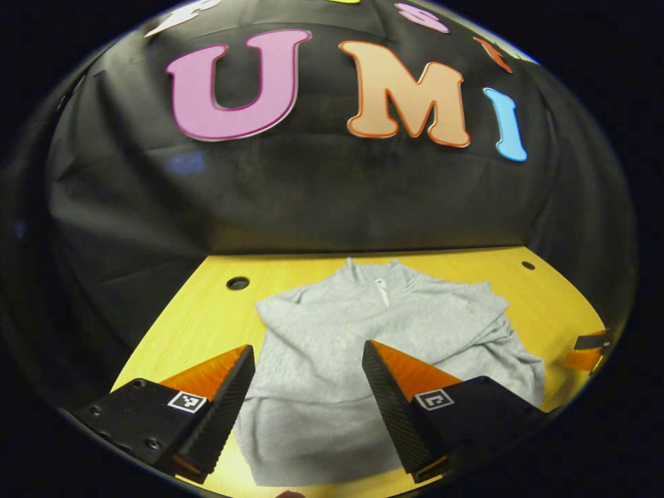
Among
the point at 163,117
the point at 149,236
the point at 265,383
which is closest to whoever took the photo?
the point at 265,383

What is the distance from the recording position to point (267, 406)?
7.46 inches

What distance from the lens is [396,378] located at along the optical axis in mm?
90

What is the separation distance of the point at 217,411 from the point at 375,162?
0.508 m

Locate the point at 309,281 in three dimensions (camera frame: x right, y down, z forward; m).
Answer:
(-0.047, 0.080, 0.466)

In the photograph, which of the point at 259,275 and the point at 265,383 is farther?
the point at 259,275

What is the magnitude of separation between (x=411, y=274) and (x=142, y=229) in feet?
2.138

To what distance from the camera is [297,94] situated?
0.335 meters

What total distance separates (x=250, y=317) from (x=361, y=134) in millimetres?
462

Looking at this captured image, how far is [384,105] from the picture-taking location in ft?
1.221

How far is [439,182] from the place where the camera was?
49.9cm

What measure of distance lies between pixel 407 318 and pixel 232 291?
342 mm

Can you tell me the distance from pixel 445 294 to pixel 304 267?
1.044ft

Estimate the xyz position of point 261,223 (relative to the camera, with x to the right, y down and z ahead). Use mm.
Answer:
(-163, -69, 491)

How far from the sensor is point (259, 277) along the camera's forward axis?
1.556ft

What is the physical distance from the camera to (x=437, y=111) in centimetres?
39.3

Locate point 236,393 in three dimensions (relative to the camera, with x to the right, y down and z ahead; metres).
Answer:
(-0.048, 0.087, 0.085)

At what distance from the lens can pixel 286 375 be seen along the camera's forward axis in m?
0.236

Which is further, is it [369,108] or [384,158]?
[384,158]

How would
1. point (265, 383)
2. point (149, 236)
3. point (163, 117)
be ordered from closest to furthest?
point (265, 383) → point (163, 117) → point (149, 236)

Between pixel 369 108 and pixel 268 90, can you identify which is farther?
pixel 369 108

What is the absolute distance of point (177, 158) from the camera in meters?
0.361

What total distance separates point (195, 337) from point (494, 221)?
2.703ft
